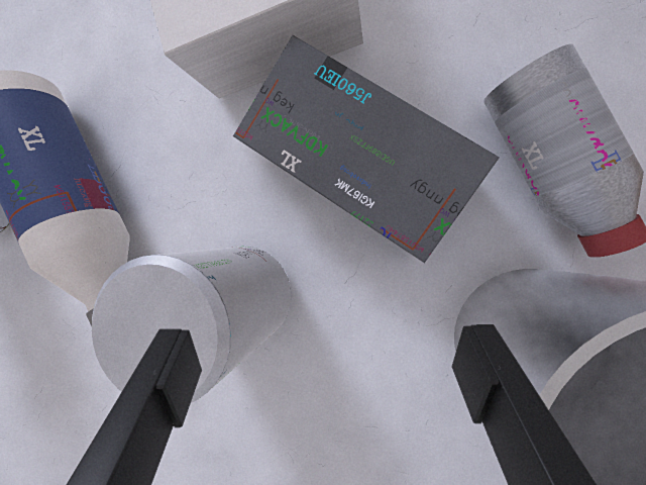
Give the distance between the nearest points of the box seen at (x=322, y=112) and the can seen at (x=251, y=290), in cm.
~6.0 centimetres
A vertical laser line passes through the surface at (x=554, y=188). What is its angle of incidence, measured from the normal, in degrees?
~58°
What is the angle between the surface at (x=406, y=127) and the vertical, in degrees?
~90°
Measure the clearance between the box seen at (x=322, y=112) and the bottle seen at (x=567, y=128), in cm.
~2.0 centimetres
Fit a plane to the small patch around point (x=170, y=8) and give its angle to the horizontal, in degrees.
~0°
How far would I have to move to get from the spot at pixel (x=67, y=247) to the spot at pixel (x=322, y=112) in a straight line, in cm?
~18.9 centimetres
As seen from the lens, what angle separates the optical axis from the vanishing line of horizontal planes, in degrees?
~79°
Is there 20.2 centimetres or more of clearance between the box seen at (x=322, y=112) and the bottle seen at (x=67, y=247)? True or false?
false
